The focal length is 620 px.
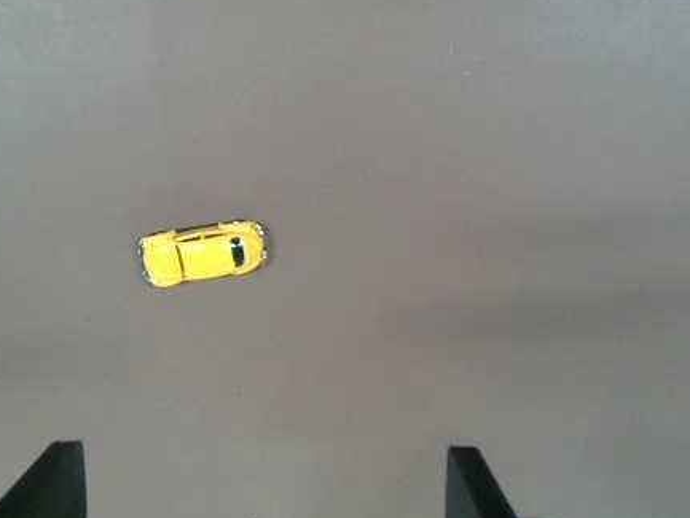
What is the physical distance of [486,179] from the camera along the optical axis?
0.553 meters

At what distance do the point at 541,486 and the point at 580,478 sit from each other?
0.040 m

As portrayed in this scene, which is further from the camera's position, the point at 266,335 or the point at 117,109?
the point at 266,335

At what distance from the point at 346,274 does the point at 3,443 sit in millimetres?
375

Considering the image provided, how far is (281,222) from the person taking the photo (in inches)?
21.73

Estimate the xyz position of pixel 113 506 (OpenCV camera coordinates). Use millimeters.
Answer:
(-232, 248, 613)

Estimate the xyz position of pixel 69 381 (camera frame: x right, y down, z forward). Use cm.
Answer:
(-26.3, 11.7, 57.7)

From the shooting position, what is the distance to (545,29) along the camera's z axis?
524 mm

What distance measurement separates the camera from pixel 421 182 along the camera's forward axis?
0.550m

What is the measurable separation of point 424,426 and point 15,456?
403 millimetres

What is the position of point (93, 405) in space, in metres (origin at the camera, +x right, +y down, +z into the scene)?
(-0.242, 0.141, 0.585)

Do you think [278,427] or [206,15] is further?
[278,427]

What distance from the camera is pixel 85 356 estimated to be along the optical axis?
1.877ft

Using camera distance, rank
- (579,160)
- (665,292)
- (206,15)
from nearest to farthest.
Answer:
1. (206,15)
2. (579,160)
3. (665,292)

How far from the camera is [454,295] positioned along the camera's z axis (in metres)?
0.579

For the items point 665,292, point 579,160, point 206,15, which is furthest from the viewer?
point 665,292

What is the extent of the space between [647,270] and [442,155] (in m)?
0.223

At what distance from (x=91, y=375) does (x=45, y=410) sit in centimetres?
6.0

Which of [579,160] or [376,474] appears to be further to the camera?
[376,474]

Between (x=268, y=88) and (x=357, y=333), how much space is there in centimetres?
23.7

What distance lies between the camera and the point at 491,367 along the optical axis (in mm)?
599

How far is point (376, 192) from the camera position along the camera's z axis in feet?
1.804

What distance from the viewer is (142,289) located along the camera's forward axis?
0.560 meters
